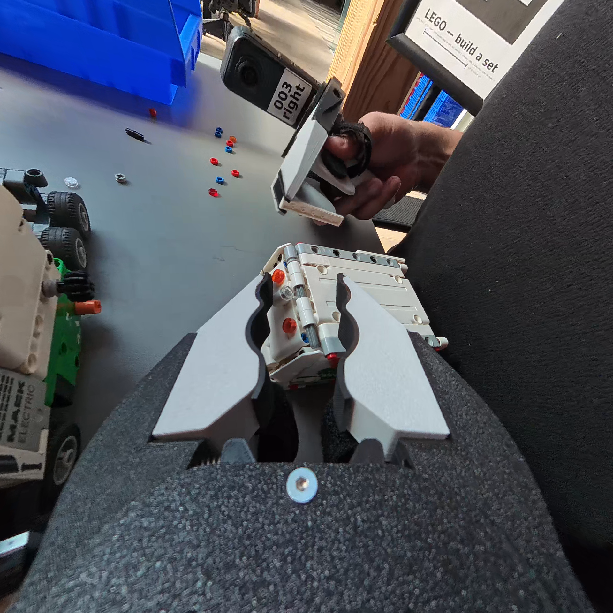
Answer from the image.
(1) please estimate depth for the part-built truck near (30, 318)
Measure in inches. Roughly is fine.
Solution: about 4 in
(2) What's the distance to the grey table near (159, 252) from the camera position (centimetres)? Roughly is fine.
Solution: about 20 cm
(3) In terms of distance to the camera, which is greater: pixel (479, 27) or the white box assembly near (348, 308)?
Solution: pixel (479, 27)
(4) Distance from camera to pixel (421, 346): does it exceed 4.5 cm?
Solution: yes
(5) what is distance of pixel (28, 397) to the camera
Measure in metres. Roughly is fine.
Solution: about 0.09 m
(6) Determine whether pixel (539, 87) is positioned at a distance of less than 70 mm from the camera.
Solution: no
